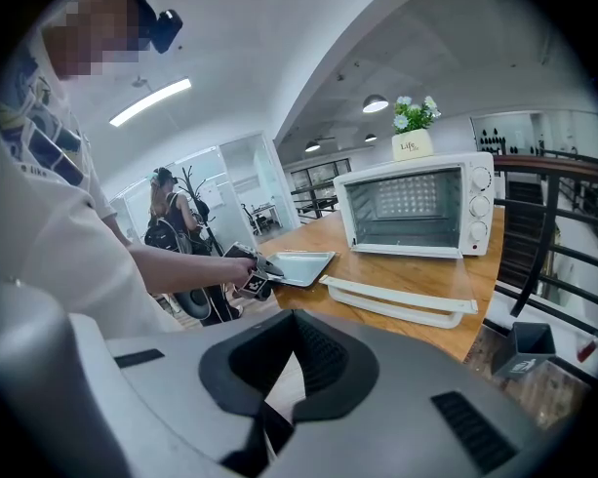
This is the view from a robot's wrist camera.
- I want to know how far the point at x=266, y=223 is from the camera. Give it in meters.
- 4.451 meters
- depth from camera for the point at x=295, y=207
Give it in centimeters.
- 308.8 centimeters
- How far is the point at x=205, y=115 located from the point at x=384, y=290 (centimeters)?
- 348.9 centimeters
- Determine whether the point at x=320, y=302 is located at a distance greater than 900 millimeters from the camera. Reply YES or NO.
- NO
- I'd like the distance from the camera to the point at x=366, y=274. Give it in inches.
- 15.6 inches
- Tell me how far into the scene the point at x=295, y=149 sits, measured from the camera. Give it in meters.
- 4.400 meters
